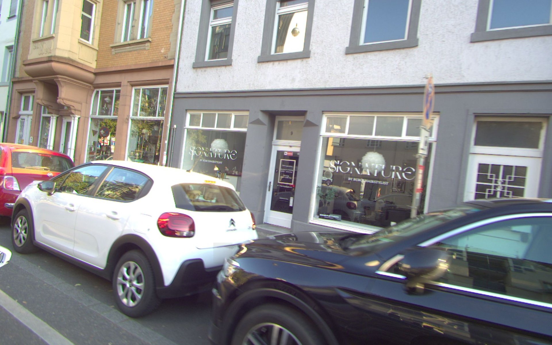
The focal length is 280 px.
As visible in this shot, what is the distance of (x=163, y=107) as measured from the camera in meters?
9.75

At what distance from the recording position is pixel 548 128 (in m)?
4.80

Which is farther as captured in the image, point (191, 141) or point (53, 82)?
point (53, 82)

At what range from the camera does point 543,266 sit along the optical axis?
234 centimetres

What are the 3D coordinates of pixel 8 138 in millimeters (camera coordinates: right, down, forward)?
(-13736, -2040, 14482)

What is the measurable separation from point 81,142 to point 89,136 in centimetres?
40

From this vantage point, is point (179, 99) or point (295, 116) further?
point (179, 99)

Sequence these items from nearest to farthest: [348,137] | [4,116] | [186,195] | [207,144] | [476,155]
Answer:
1. [186,195]
2. [476,155]
3. [348,137]
4. [207,144]
5. [4,116]

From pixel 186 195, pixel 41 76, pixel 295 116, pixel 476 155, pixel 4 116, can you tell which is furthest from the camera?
pixel 4 116

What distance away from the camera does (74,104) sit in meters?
10.9

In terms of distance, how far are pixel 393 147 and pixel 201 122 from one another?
6.50m

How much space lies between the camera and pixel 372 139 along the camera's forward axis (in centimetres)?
608

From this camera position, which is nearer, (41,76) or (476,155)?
(476,155)

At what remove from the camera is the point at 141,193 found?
3037 millimetres

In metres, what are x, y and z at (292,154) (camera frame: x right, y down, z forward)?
(0.39, -0.65, 7.54)

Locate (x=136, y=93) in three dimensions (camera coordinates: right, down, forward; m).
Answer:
(-5.11, -3.04, 10.27)

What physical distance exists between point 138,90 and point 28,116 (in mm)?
8143

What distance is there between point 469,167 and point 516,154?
0.74 m

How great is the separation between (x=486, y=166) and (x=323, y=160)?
3.26 metres

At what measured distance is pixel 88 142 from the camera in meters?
11.4

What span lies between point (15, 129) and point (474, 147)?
19.6 metres

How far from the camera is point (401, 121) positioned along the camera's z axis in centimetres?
589

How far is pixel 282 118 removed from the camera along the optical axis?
25.2ft
